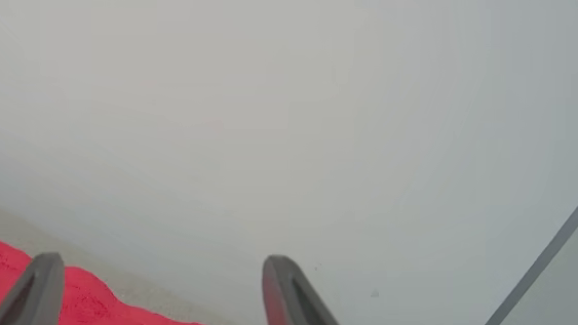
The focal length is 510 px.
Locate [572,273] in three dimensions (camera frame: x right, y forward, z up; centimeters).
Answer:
(23.9, 49.5, -9.8)

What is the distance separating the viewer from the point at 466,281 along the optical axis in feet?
1.702

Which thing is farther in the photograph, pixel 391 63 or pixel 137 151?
pixel 137 151

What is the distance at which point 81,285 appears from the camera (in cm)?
35.7

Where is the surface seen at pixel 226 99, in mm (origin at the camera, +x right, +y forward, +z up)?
(-62, 508, 62)

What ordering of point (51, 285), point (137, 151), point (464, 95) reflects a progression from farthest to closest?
point (137, 151) > point (464, 95) > point (51, 285)

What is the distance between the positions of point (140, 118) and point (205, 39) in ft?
0.376

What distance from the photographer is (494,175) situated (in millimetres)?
477

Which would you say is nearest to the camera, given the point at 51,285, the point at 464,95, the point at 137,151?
the point at 51,285

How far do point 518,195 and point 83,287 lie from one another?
1.205ft

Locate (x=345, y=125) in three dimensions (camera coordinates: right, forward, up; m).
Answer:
(0.048, 0.491, 0.033)

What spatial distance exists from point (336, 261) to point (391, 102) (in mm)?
172

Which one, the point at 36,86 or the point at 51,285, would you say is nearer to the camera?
the point at 51,285

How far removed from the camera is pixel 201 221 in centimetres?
56.7

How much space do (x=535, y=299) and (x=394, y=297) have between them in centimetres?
11.9

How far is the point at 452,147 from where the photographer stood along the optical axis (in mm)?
477

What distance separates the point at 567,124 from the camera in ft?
1.479

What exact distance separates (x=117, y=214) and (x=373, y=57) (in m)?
0.336

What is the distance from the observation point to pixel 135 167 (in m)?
0.561

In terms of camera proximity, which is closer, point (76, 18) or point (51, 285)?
point (51, 285)

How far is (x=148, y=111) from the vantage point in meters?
0.532

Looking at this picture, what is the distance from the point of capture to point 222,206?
1.814 feet

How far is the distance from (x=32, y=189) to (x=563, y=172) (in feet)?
1.861
